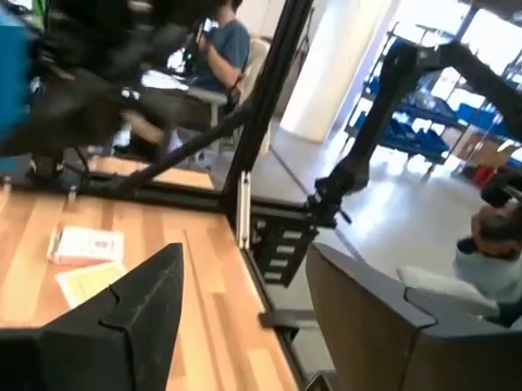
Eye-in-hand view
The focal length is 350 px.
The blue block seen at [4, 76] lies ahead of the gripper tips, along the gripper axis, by 10.6 centimetres.
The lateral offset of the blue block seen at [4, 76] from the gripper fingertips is 12.8 centimetres left.
